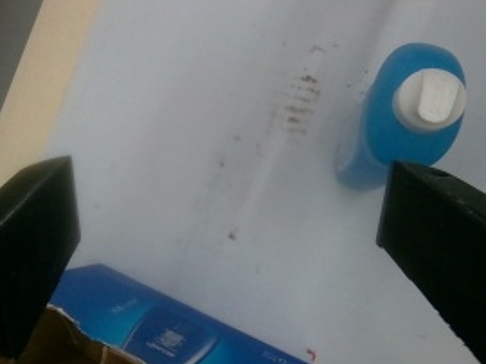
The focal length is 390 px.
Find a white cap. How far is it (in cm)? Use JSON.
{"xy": [431, 94], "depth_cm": 20.0}
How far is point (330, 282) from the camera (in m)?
0.382
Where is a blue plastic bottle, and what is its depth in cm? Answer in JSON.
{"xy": [407, 128], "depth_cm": 22.1}
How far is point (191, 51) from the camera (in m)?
0.439
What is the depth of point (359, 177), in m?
0.334
